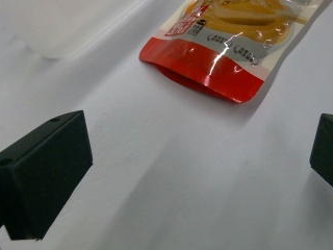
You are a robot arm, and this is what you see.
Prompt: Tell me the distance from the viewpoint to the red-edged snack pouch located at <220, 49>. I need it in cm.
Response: 13.3 centimetres

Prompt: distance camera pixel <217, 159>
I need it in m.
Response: 0.121 metres

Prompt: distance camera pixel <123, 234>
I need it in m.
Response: 0.115 metres

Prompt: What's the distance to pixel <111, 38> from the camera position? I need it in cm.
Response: 18.9 centimetres

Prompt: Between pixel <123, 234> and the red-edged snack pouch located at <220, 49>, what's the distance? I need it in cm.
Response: 11.5 centimetres

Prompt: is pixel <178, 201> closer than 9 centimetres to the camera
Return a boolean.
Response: false

